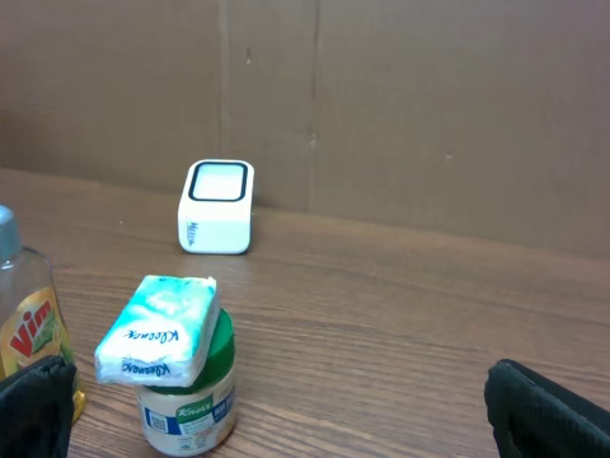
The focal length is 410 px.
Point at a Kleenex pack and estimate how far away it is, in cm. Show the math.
Pixel: (154, 347)
Endpoints: (110, 329), (213, 332)
Size in pixels = sqrt((213 - 110)^2 + (332 - 329)^2) = 103 px
Physical size ≈ 5.5 cm
Distance = focal length * physical size / size in pixels = 410 * 5.5 / 103 = 21.9 cm
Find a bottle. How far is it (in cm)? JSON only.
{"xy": [6, 322], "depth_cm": 23.7}
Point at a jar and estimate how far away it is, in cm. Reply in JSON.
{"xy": [187, 414], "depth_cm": 25.0}
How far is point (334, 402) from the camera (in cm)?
31.8
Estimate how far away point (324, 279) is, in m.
0.481
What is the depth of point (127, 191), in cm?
72.1
